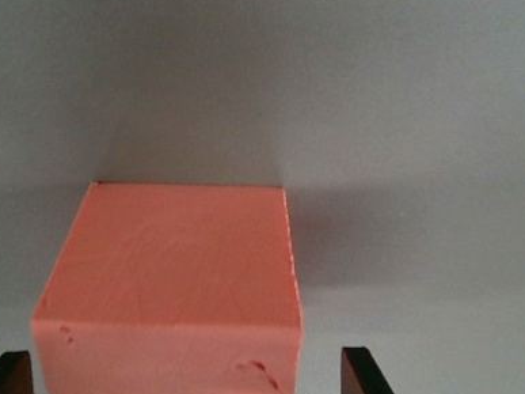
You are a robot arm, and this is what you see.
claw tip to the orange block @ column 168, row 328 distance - 0.049 meters
